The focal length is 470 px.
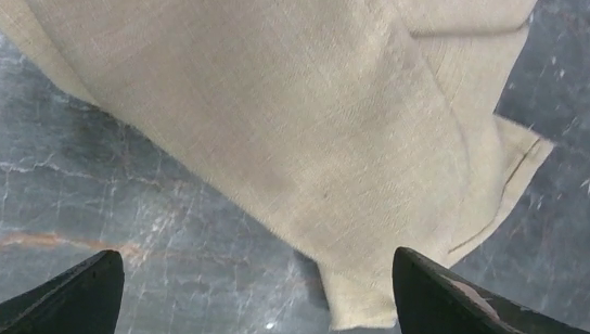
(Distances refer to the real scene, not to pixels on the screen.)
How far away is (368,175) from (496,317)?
9.9 centimetres

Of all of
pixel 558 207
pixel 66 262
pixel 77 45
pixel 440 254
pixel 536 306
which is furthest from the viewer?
pixel 536 306

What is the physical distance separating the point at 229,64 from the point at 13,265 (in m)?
0.117

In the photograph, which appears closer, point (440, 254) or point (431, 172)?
point (431, 172)

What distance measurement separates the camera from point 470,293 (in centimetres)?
10.7

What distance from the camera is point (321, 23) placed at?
0.166 meters

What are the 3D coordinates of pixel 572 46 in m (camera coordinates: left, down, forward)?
(-0.146, -0.063, 0.264)

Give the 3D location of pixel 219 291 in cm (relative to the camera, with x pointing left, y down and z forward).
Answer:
(3.6, 5.9, 21.8)

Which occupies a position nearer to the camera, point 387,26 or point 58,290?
point 58,290

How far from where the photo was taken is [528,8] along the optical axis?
190 millimetres

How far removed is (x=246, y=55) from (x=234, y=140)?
3.0 centimetres

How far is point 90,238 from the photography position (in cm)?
18.6

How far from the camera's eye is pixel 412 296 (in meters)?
0.129

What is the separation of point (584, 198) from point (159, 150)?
266 millimetres

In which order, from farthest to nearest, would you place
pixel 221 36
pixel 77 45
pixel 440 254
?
pixel 440 254
pixel 221 36
pixel 77 45

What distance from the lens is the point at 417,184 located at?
192mm

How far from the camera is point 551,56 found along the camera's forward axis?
260 mm

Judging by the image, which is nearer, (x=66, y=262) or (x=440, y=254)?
(x=66, y=262)

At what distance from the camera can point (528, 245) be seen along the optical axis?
299 mm

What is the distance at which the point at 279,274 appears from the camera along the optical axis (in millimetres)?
229

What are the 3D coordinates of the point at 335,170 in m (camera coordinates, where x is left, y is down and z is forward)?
(-0.015, 0.002, 0.185)

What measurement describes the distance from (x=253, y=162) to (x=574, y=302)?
0.931 feet

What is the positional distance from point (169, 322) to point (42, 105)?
0.364ft
